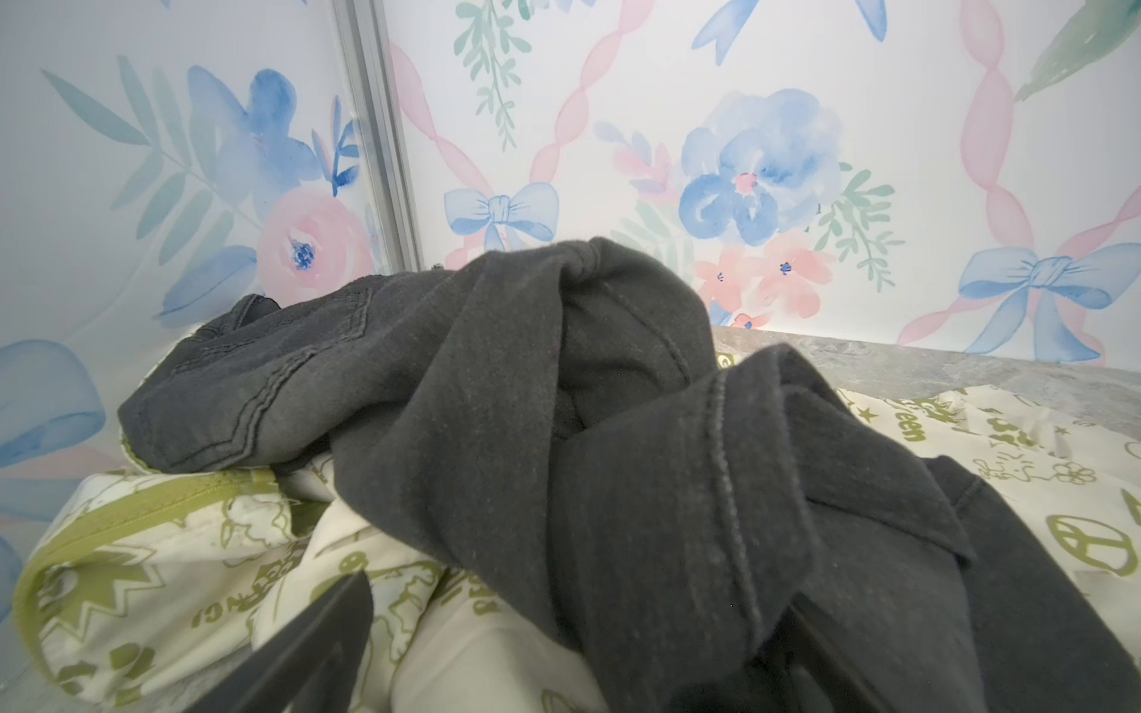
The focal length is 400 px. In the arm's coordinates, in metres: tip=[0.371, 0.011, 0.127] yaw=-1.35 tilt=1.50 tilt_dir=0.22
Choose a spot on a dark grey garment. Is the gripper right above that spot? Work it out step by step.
Dark grey garment: pixel (651, 491)
Spot straight below the gripper: (558, 604)
Offset right in the picture ~ 0.019 m
Offset up in the picture ~ 0.004 m
Picture right, in the arm's axes = (cos(yaw), sin(yaw)) = (cos(-1.35), sin(-1.35)) = (0.219, -0.976)
Picture up, in the arm's axes = (-sin(yaw), cos(yaw)) = (0.976, 0.219)
Move = offset right * picture right + offset up * picture up = 0.019 * (0.219, -0.976) + 0.004 * (0.976, 0.219) = (0.008, -0.018) m
Target = tip + move = (0.371, 0.011) + (0.008, -0.018) = (0.379, -0.007) m
Length of the move = sqrt(0.008**2 + (-0.018)**2) = 0.01970 m
Lined up (within 0.02 m)? 0.01970 < 0.02, so yes
